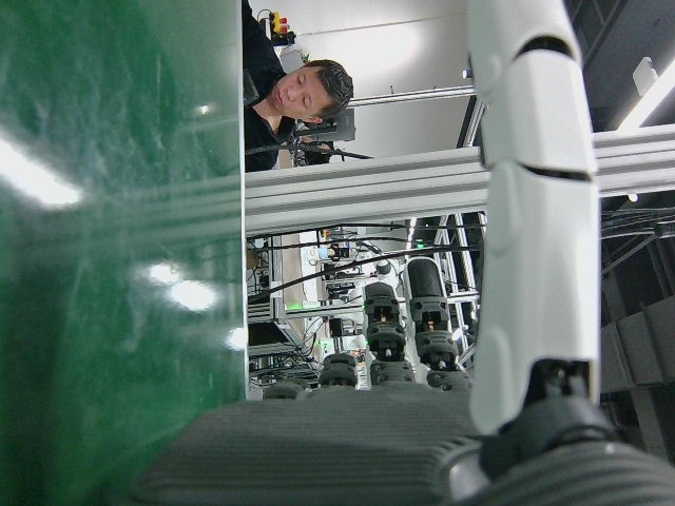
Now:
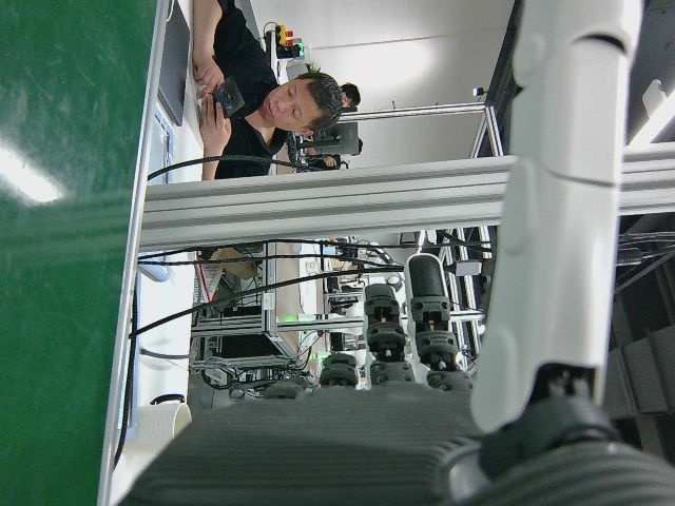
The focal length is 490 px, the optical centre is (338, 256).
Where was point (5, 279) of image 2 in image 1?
[194, 263]
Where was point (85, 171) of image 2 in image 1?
[217, 164]
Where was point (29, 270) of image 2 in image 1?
[202, 254]
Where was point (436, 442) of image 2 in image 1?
on the gripper
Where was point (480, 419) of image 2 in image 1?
on the gripper
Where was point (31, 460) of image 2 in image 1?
hidden
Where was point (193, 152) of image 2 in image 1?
hidden
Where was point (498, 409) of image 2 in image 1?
on the gripper
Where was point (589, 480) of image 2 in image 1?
on the gripper
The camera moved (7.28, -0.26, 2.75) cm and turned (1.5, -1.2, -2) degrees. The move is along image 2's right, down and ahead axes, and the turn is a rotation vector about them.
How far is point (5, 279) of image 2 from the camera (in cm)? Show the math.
Same point in image 1: (194, 263)
Lens distortion: small
With the camera's turn undone = (194, 263) rotated by (-1.5, 1.2, 2) degrees = (205, 271)
Parallax in x = 205 - 5 = 200 px
Pixels from centre = 205 - 338 = -133 px
Depth = (focal length · move right - pixels from centre · move ahead) / parallax = (490 · 7.28 - (-133) · 2.75) / 200 = (3567.2 - (-365.75)) / 200 = 3932.95 / 200 = 19.7 cm
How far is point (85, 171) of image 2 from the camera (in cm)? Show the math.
Same point in image 1: (217, 164)
Lens distortion: small
With the camera's turn undone = (217, 164) rotated by (-1.5, 1.2, 2) degrees = (231, 174)
Parallax in x = 231 - 85 = 146 px
Pixels from centre = 231 - 338 = -107 px
Depth = (focal length · move right - pixels from centre · move ahead) / parallax = (490 · 7.28 - (-107) · 2.75) / 146 = (3567.2 - (-294.25)) / 146 = 3861.45 / 146 = 26.4 cm
